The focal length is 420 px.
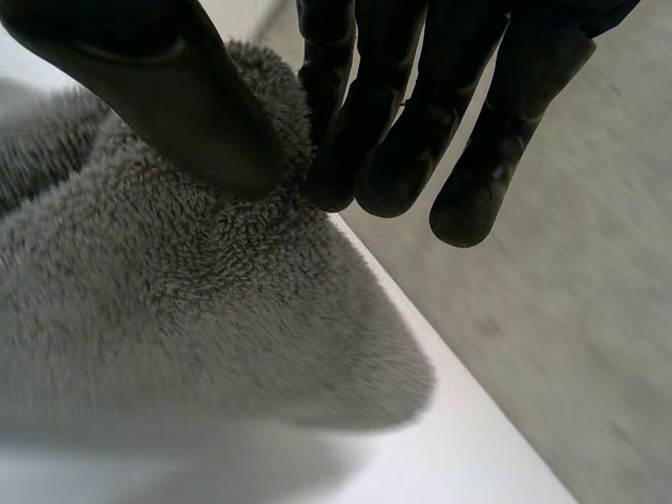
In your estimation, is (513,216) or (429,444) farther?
(513,216)

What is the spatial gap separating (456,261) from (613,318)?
226 millimetres

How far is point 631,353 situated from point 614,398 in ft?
0.21

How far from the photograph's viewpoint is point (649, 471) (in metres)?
0.53

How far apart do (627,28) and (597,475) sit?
611 mm

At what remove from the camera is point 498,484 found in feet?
1.48

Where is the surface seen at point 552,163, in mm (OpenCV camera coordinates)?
(324, -125, 604)

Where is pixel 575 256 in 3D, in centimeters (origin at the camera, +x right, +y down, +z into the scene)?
(34.5, 1.2, 58.2)

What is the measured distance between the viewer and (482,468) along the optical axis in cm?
45.3

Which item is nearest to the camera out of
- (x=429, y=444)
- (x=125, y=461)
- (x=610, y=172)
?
(x=125, y=461)

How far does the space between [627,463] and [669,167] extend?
1.282 ft

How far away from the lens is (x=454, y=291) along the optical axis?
670 mm

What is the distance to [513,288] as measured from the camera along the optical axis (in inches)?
24.54

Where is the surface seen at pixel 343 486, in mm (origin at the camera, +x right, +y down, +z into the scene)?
(8, 171, 295)

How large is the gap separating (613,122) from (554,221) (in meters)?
0.15

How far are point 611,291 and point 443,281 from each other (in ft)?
0.76

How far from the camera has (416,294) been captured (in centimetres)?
70.3

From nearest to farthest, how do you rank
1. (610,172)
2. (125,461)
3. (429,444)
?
(125,461) → (429,444) → (610,172)

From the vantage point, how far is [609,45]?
57.4 centimetres

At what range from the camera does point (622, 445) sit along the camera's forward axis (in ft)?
1.78

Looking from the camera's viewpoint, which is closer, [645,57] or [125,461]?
[125,461]

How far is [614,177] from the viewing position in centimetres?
56.2
